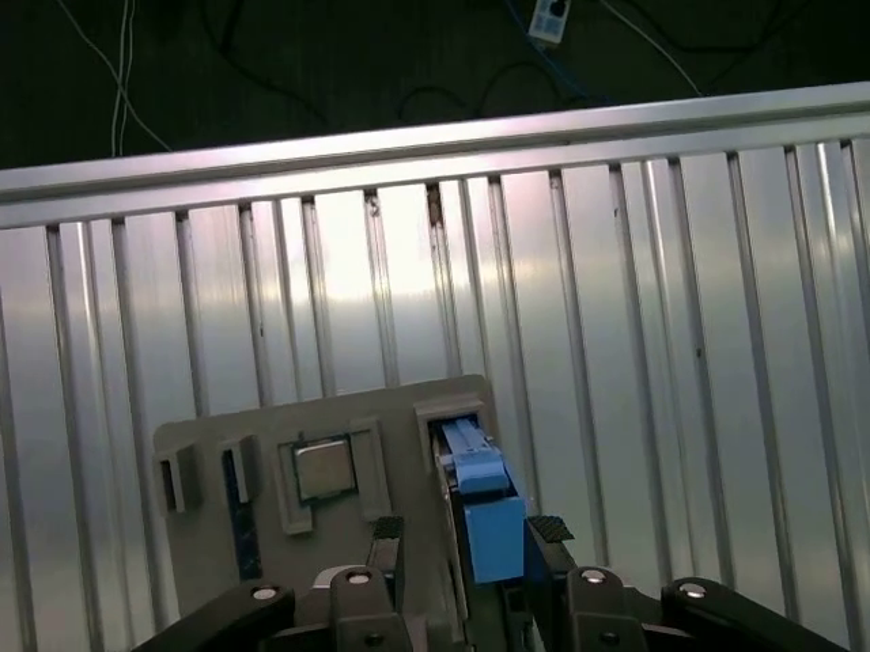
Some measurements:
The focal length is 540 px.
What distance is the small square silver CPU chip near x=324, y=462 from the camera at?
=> approx. 320 mm
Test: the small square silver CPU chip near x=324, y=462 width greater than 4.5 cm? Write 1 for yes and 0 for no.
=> 0
